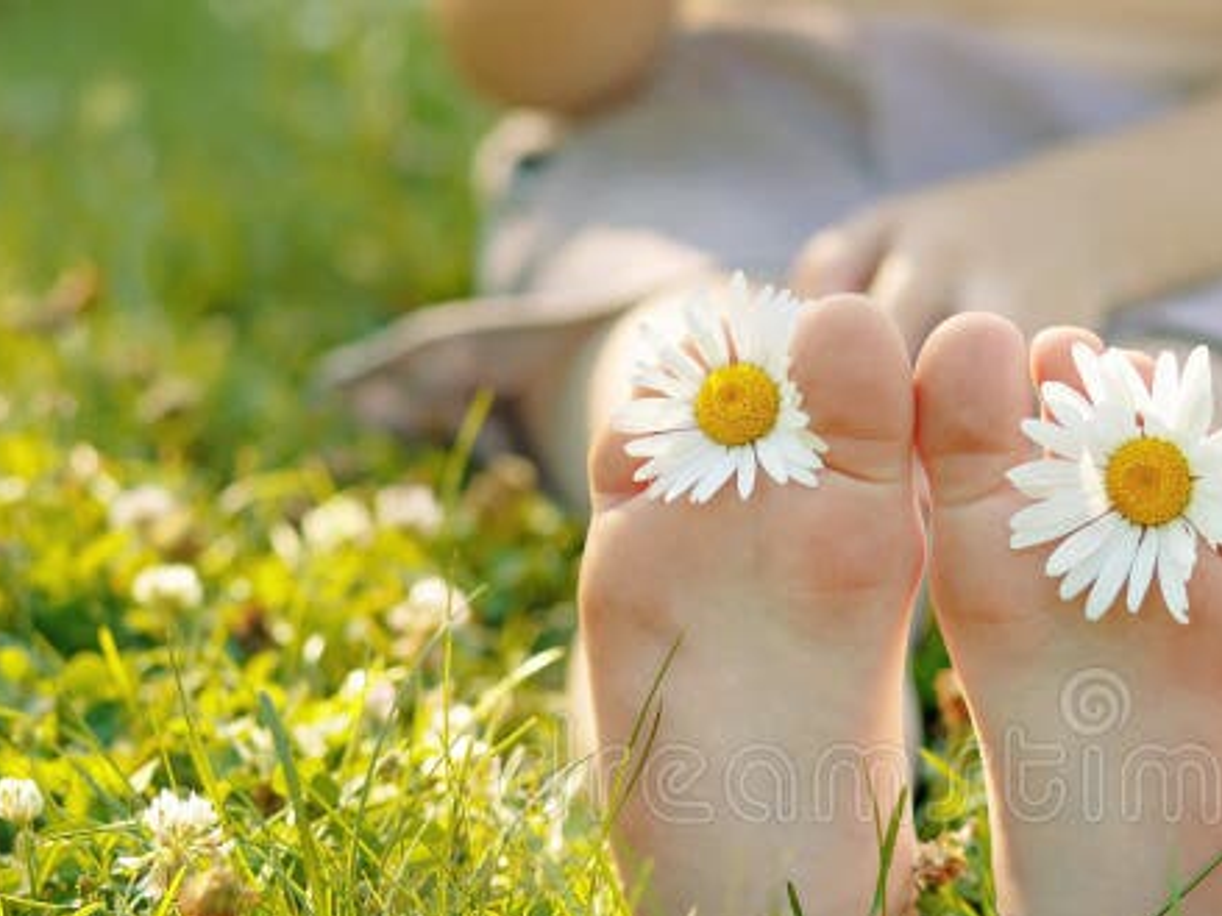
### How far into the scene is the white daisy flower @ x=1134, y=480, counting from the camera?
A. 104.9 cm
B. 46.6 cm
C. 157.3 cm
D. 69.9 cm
D

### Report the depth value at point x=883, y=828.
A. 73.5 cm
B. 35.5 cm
A

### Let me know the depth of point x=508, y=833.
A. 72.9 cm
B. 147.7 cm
A

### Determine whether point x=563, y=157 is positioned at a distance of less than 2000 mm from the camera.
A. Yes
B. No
A

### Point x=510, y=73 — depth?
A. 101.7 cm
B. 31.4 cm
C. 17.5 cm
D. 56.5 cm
A

